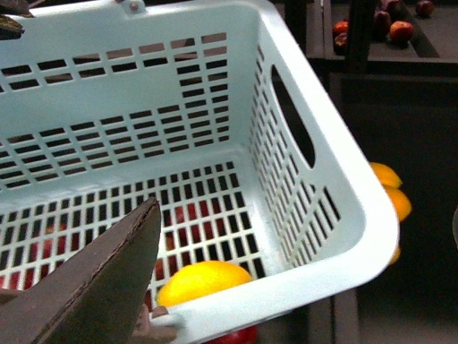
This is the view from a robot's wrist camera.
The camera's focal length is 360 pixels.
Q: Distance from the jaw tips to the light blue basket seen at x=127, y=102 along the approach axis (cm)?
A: 24.5 cm
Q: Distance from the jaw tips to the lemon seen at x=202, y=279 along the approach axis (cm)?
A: 11.0 cm
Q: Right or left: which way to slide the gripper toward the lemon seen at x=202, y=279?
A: left
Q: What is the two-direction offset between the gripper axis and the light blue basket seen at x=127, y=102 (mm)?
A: left 158 mm and down 81 mm
